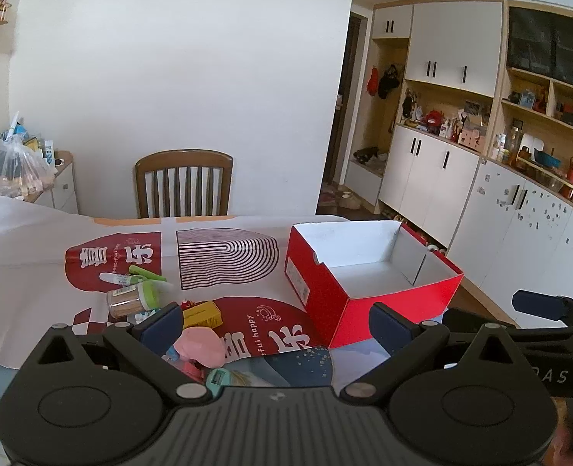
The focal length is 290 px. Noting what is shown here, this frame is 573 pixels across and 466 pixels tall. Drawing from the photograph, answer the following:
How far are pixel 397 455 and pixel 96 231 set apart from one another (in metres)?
0.743

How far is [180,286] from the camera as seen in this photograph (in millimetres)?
498

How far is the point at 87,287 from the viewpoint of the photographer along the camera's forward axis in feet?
1.422

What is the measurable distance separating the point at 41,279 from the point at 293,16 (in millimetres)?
1421

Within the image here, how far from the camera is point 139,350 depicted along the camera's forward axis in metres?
0.077

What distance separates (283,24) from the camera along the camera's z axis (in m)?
1.105

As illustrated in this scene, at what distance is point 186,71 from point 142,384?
1.320 metres

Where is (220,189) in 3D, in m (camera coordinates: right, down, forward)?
(-0.316, -0.213, 1.360)

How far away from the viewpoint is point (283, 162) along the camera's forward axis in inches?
57.82

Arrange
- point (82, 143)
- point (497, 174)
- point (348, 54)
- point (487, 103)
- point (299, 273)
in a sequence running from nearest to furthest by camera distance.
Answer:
point (299, 273), point (82, 143), point (497, 174), point (487, 103), point (348, 54)

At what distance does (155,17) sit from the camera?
88.6 centimetres

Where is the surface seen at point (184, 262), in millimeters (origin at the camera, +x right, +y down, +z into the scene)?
(-206, 59, 556)

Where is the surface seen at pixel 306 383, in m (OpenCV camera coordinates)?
(0.030, 0.210, 0.364)

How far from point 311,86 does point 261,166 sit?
48.7 cm

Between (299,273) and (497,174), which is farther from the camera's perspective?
(497,174)

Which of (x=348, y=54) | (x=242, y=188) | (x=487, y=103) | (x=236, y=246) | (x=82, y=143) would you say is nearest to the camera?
(x=236, y=246)

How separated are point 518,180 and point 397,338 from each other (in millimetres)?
2096

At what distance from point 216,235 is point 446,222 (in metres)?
2.072

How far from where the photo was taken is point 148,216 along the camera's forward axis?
4.064ft

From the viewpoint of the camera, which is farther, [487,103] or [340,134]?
[340,134]

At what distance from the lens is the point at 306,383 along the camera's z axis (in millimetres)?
363

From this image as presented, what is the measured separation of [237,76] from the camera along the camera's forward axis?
116.3 centimetres

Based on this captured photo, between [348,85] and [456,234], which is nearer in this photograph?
[456,234]
